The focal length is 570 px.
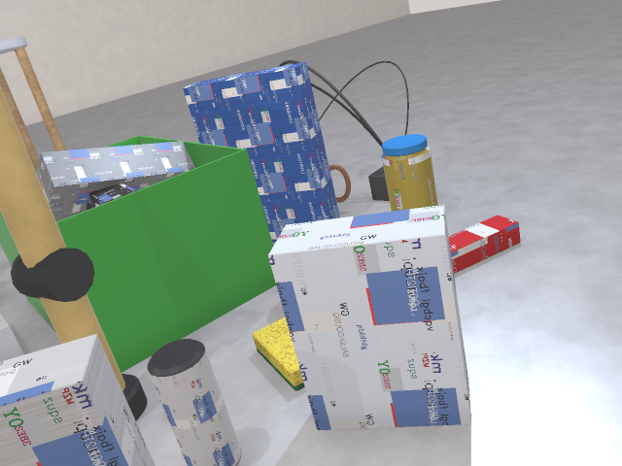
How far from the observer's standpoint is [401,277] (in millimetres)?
483

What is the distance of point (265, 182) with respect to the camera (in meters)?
1.006

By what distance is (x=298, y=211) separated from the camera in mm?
1011

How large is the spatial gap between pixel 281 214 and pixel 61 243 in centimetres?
47.9

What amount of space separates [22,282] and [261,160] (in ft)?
1.586

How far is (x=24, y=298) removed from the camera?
1.076 metres

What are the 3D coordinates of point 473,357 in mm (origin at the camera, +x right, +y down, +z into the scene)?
(182, 139, 625)

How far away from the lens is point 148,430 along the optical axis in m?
0.641

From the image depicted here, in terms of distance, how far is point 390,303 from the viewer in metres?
0.497

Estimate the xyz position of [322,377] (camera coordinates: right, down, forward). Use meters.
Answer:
(0.011, 0.139, 0.547)

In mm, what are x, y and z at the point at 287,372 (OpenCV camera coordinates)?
(-27, 158, 643)

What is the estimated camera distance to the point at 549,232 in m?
0.851

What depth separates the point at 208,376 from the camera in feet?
1.703

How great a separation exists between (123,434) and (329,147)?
127.0cm

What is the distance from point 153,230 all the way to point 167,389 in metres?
0.300

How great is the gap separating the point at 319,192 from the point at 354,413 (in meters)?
0.492

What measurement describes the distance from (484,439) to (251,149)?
635 mm

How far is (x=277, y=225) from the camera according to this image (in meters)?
1.039
